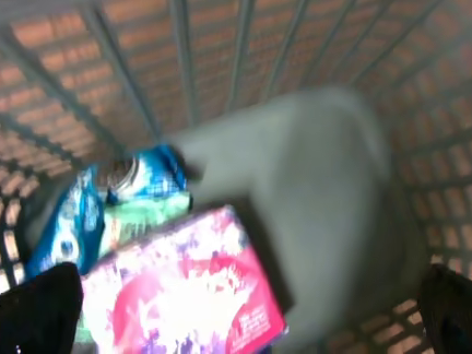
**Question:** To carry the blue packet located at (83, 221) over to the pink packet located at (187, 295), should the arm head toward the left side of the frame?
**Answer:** no

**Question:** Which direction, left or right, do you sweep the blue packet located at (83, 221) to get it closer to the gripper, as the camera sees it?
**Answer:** right

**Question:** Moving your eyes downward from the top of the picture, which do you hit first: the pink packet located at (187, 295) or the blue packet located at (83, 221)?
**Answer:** the blue packet

